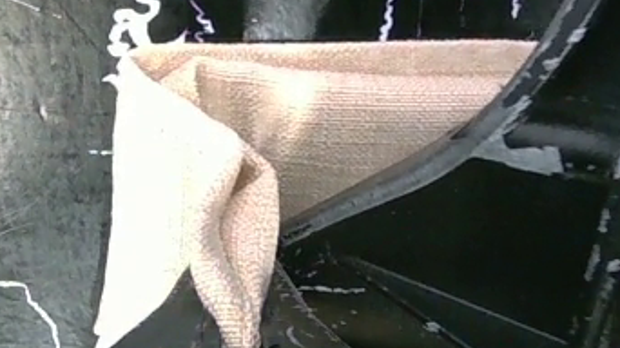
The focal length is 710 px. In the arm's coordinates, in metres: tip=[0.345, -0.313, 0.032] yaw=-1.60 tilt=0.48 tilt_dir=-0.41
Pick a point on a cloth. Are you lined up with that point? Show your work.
Cloth: pixel (205, 158)
Going straight down, the gripper lands at: (231, 226)
Error right in the picture ≈ -0.009 m
Error up in the picture ≈ 0.028 m
Picture right, in the arm's axes = (cos(yaw), sin(yaw)) = (cos(-1.60), sin(-1.60)) = (-0.029, -1.000)
Picture up, in the arm's axes = (-sin(yaw), cos(yaw)) = (1.000, -0.029)
Move = error right × picture right + error up × picture up = -0.009 × (-0.029, -1.000) + 0.028 × (1.000, -0.029) = (0.028, 0.008) m
Goal = tip + move = (0.345, -0.313) + (0.028, 0.008) = (0.373, -0.305) m
Distance to move = √(0.028² + 0.008²) = 0.029 m
Lined up (within 0.02 m)? 0.029 ≥ 0.02, so no
